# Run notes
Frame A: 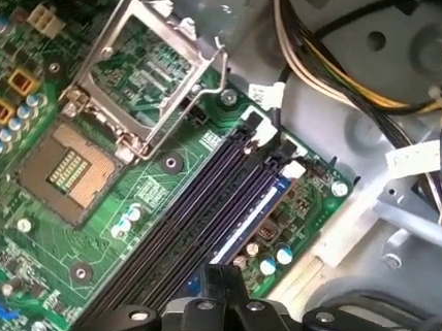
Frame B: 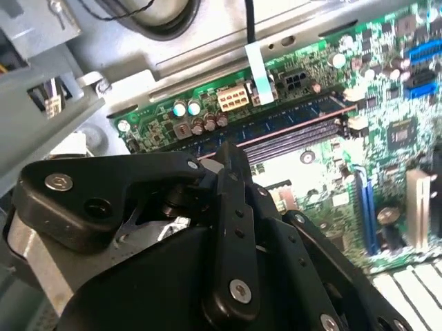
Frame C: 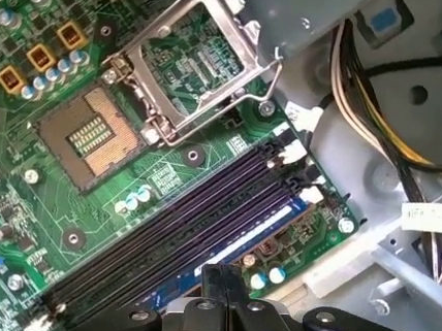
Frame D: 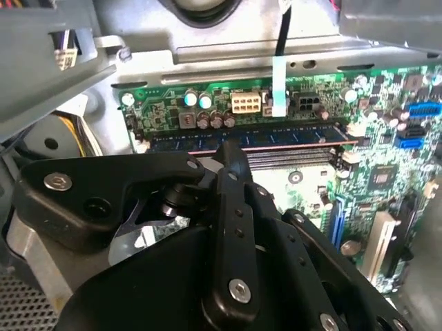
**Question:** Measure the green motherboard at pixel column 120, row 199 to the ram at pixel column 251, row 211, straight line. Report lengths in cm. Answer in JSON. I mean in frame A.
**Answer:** {"value_cm": 6.6}

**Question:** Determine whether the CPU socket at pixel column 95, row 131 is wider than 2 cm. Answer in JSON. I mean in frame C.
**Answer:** {"value": true}

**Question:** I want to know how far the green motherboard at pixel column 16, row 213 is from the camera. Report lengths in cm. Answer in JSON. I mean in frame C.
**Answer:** {"value_cm": 20.9}

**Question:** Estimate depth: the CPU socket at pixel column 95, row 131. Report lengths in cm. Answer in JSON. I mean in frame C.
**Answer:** {"value_cm": 20.5}

